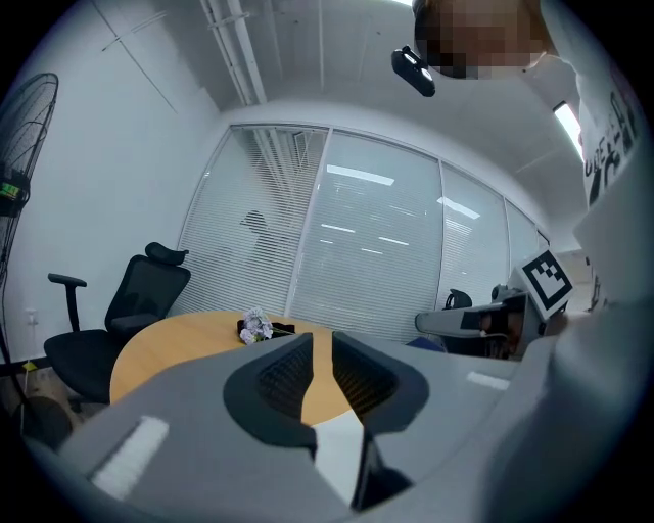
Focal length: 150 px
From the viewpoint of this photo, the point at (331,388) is 36.0 cm away.
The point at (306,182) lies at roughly 113.0 cm from the camera.
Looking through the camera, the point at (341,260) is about 105.6 cm away.
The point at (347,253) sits 106.2 cm from the camera.
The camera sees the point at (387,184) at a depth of 113.6 cm.
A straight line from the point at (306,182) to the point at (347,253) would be 64.5 cm long.
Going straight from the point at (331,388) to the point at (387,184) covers 134.9 cm.
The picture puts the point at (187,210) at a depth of 108.9 cm.
